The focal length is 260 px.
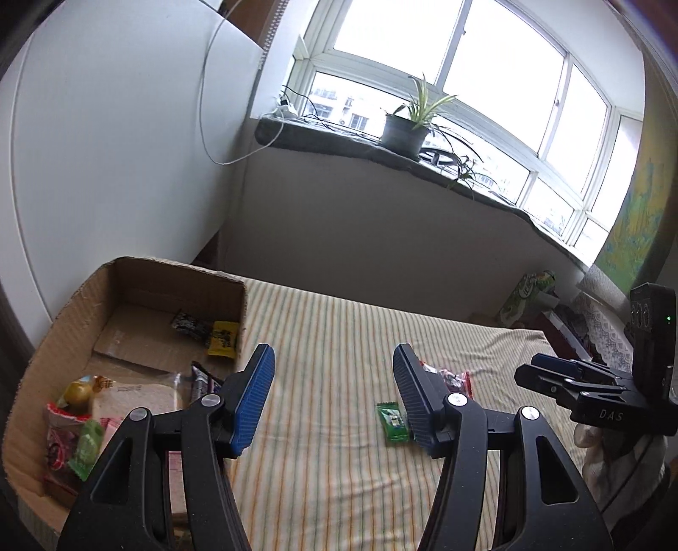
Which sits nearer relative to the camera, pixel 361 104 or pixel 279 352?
pixel 279 352

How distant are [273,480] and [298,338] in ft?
0.535

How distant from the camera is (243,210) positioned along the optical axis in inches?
28.04

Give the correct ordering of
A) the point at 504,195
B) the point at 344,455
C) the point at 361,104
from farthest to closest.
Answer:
1. the point at 504,195
2. the point at 361,104
3. the point at 344,455

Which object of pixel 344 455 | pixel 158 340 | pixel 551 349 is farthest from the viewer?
pixel 551 349

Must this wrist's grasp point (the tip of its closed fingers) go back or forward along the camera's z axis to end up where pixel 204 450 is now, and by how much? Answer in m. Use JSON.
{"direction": "back", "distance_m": 0.078}

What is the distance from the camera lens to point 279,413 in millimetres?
208

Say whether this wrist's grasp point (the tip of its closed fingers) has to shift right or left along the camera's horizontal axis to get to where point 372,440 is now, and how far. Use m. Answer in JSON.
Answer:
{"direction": "right", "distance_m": 0.036}

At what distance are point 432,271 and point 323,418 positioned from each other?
721 millimetres

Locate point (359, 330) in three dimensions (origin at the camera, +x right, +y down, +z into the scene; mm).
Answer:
(33, 62, 328)

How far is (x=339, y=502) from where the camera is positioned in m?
0.151

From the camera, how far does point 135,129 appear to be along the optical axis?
0.204 metres

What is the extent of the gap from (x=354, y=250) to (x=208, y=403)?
0.732 meters

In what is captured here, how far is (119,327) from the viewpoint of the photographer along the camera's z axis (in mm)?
202

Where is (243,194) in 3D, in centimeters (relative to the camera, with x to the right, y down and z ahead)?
(-25.9, -24.9, 68.6)

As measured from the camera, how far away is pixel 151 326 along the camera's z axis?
223mm

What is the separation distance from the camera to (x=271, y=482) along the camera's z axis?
15.3cm

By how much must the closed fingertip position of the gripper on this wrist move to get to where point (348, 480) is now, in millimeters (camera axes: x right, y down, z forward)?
(12, 130, 39)

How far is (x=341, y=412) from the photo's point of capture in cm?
22.8

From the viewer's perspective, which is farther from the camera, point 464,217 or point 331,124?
point 331,124

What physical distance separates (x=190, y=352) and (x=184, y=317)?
3.9 cm

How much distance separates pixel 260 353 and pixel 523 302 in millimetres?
1077

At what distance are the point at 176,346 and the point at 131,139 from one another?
250 mm

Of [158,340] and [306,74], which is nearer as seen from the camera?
[158,340]

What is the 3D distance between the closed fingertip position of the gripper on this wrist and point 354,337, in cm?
19.1

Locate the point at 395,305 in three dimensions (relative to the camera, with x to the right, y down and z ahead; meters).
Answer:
(0.221, 0.085, 0.908)

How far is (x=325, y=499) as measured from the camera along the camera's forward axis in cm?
15.1
